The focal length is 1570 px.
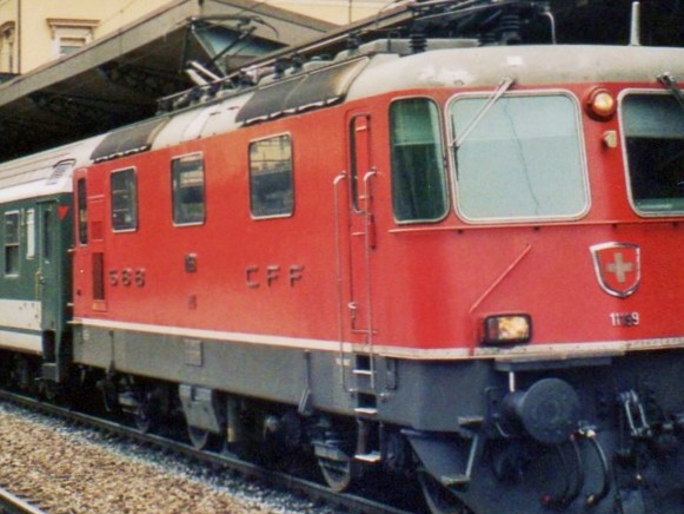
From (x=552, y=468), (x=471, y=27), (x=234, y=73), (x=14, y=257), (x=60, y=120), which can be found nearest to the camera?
(x=552, y=468)

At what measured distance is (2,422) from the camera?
17829 millimetres

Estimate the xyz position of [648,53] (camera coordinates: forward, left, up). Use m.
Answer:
(9.83, -1.91, 1.27)

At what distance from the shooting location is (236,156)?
11.9m

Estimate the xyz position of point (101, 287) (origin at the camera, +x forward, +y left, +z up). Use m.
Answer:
(15.62, 2.39, -0.30)

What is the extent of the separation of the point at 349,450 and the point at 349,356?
3.77 feet

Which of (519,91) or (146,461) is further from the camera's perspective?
(146,461)

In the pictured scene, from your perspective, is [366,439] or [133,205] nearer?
[366,439]

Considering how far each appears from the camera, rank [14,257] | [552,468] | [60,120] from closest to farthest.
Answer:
[552,468]
[14,257]
[60,120]

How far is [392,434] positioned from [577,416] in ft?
5.36

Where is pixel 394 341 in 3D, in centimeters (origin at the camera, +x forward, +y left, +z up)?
(949, -32, -51)

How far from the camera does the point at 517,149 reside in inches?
373

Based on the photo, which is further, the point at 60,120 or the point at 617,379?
the point at 60,120

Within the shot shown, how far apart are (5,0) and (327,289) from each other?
40715mm

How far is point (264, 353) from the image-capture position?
455 inches

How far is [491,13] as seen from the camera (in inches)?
436

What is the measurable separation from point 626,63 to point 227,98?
4047 mm

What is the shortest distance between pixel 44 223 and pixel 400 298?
9.63 meters

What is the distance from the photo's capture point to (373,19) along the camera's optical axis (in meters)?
12.8

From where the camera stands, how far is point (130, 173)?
14534 millimetres

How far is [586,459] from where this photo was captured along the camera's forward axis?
29.8 ft

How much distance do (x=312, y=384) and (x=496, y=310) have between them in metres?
1.99

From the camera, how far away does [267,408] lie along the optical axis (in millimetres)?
12212
